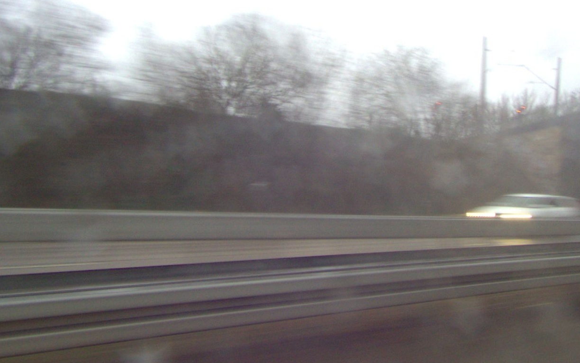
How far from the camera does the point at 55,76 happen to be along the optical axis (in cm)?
2036

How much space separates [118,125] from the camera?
75.6 feet

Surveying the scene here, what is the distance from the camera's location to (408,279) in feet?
13.5

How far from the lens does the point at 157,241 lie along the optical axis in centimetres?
330

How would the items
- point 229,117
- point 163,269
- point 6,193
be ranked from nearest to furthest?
point 163,269 → point 6,193 → point 229,117

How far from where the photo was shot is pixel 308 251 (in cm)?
440

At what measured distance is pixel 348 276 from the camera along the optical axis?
379cm

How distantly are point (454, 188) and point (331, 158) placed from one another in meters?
8.37

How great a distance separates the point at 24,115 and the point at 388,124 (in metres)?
21.7

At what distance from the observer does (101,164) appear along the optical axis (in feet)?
68.6

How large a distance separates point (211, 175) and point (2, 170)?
7763mm

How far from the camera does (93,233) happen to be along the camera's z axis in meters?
3.04

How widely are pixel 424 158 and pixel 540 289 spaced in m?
26.4

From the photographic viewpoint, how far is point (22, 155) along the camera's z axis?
17452mm

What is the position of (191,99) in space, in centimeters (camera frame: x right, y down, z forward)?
(-425, -339, 2053)

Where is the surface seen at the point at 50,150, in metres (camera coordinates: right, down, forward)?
(-8.96, -1.10, 17.88)

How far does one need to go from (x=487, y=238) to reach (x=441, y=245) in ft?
1.74

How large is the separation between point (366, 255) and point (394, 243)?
0.40 metres

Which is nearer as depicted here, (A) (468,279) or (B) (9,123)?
(A) (468,279)

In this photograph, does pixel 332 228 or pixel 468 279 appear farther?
pixel 468 279

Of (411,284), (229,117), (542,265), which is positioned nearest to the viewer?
(411,284)

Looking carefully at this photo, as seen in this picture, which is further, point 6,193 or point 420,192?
point 420,192

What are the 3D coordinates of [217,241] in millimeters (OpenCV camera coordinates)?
(-542, 433, 3511)
